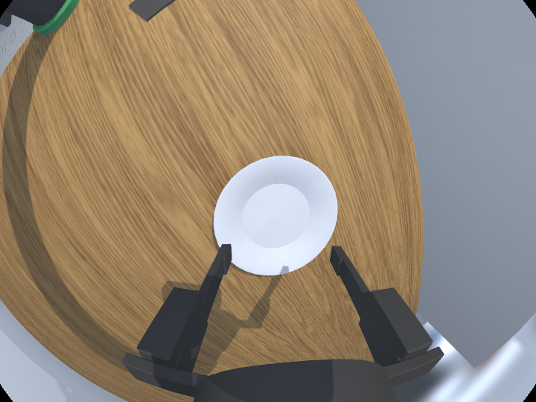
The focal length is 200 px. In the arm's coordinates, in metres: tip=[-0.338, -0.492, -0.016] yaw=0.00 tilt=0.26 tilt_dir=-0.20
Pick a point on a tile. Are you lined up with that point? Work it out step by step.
Tile: pixel (150, 8)
Spot straight below the gripper: (261, 215)
Error right in the picture ~ -0.137 m
Error up in the picture ~ 0.259 m
Picture right, in the arm's axes = (cos(yaw), sin(yaw)) = (cos(0.00), sin(0.00)) = (1.000, 0.000)
Picture up, in the arm's axes = (-sin(yaw), cos(yaw)) = (0.000, 1.000)
Move = error right * picture right + error up * picture up = -0.137 * (1.000, 0.000) + 0.259 * (0.000, 1.000) = (-0.137, 0.259) m
Goal = tip + move = (-0.338, -0.492) + (-0.137, 0.259) = (-0.475, -0.233) m
Length of the move = sqrt((-0.137)**2 + 0.259**2) = 0.293 m
Lined up (within 0.02 m)? 0.293 >= 0.02, so no
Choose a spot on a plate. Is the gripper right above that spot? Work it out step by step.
Plate: pixel (276, 215)
Spot straight below the gripper: (261, 215)
Error right in the picture ~ 0.018 m
Error up in the picture ~ -0.002 m
Picture right, in the arm's axes = (cos(yaw), sin(yaw)) = (cos(0.00), sin(0.00)) = (1.000, 0.000)
Picture up, in the arm's axes = (-sin(yaw), cos(yaw)) = (0.000, 1.000)
Move = error right * picture right + error up * picture up = 0.018 * (1.000, 0.000) + (-0.002) * (0.000, 1.000) = (0.018, -0.002) m
Goal = tip + move = (-0.338, -0.492) + (0.018, -0.002) = (-0.320, -0.494) m
Length of the move = sqrt(0.018**2 + (-0.002)**2) = 0.018 m
Lined up (within 0.02 m)? 0.018 < 0.02, so yes
